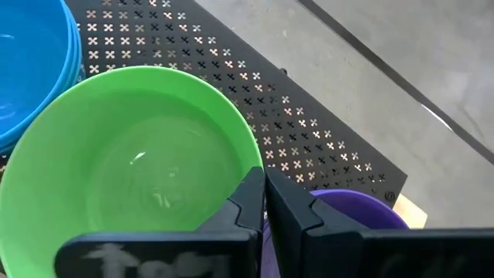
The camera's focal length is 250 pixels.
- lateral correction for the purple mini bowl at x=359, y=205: Right.
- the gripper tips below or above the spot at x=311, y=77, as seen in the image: Below.
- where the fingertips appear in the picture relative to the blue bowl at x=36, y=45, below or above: Below.
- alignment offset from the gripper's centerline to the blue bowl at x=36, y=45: Left 6.0 in; up 2.1 in.
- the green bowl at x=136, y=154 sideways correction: Left 3.1 in.
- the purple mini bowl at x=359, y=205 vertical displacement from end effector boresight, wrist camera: Down 1.6 in.
